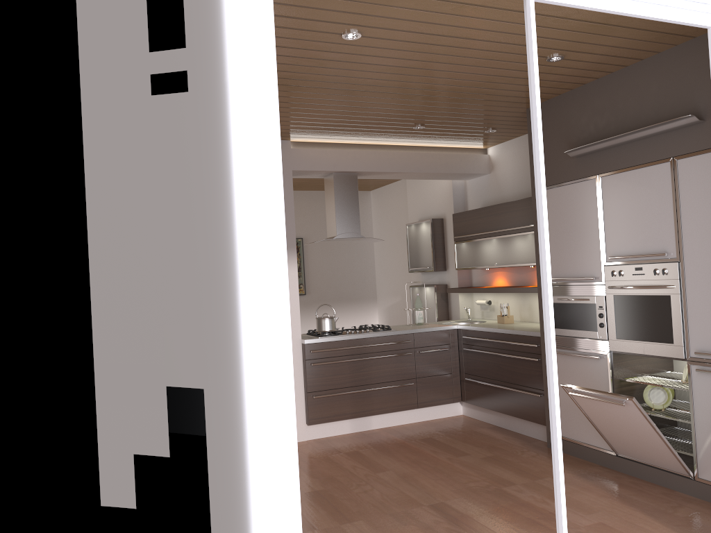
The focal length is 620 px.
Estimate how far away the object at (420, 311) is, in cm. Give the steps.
Edge pixels: (418, 293), (418, 324)
Real span ≈ 31.8 cm
Span in pixels = 324 − 293 = 31 px
Distance = focal length × real span ÷ span in pixels = 620 × 31.8 ÷ 31 = 636.0 cm
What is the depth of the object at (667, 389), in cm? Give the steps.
Edge pixels: (648, 384), (674, 396)
Real span ≈ 19.6 cm
Span in pixels = √((674 − 648)² + (396 − 384)²) = 29 px
Distance = focal length × real span ÷ span in pixels = 620 × 19.6 ÷ 29 = 419.0 cm
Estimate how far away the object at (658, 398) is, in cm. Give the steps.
Edge pixels: (642, 395), (673, 395)
Real span ≈ 20.8 cm
Span in pixels = 673 − 642 = 31 px
Distance = focal length × real span ÷ span in pixels = 620 × 20.8 ÷ 31 = 416.0 cm
